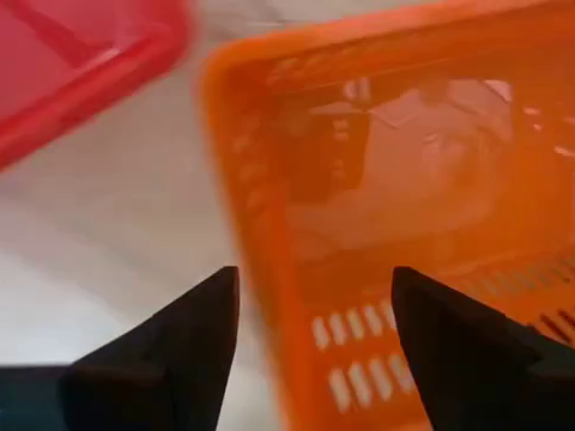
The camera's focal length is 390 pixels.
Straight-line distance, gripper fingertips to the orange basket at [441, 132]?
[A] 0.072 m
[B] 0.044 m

[A]

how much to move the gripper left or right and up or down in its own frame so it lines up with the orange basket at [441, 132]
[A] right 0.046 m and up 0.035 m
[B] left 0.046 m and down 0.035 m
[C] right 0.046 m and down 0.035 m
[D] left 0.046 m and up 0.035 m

[A]

